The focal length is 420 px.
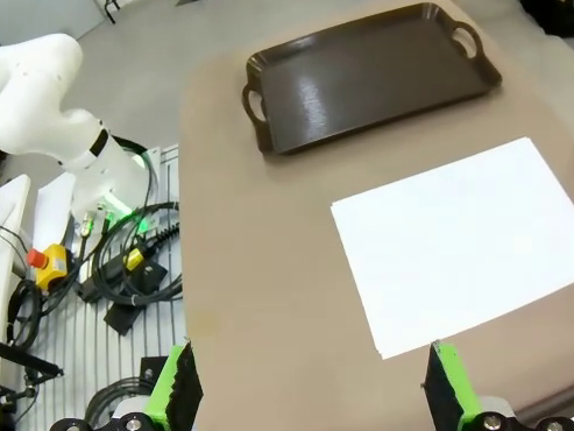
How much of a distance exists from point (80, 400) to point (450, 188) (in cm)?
72.3

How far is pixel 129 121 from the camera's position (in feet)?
7.907

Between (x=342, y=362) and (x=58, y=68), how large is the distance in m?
0.649

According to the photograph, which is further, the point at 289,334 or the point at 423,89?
the point at 423,89

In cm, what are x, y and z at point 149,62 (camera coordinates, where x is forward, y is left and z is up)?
(276.0, 98.7, 109.1)

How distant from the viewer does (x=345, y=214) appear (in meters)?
0.544

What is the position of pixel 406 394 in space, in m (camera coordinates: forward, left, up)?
(0.398, -0.124, -0.186)

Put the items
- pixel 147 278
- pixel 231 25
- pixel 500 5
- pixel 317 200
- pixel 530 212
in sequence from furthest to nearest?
1. pixel 231 25
2. pixel 500 5
3. pixel 147 278
4. pixel 317 200
5. pixel 530 212

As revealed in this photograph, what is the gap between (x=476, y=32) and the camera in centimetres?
65.1

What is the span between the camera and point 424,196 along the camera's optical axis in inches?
20.54

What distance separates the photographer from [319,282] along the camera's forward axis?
50.3 centimetres

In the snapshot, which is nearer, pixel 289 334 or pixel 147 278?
pixel 289 334

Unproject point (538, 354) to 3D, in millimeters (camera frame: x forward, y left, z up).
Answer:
(371, -265, -147)

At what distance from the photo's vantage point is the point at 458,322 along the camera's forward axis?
16.62 inches

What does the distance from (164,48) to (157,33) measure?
1.120 feet

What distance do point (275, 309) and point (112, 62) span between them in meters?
3.165

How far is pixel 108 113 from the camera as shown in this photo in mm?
2568

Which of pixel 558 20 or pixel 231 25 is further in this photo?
pixel 231 25

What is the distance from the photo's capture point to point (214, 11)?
2899 millimetres

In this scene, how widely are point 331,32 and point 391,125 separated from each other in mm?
265

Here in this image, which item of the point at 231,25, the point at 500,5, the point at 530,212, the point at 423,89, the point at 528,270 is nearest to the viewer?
the point at 528,270

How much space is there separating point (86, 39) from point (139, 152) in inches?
137.02

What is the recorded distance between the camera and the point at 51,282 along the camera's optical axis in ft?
2.622
